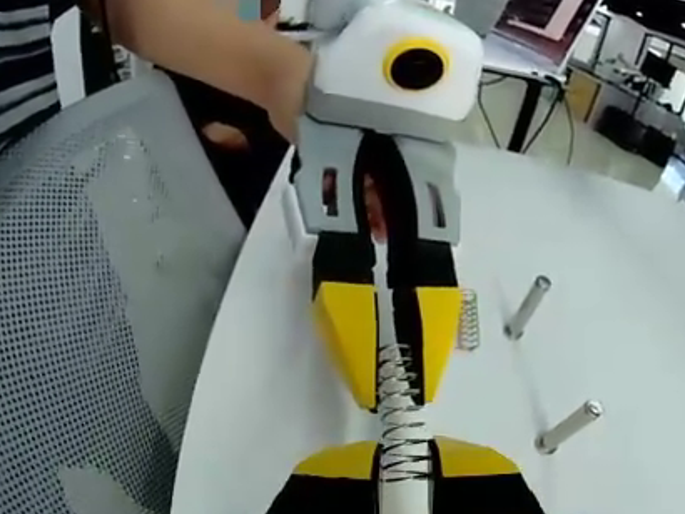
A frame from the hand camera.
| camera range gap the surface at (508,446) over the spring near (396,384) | 0.06 metres. |
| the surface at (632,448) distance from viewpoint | 0.16 metres. |
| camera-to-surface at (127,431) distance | 0.17 metres. |
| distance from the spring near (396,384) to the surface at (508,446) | 0.12 metres. |
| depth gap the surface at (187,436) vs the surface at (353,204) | 0.03 metres. |
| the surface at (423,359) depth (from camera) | 0.13 metres. |
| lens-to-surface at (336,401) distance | 0.20 metres. |
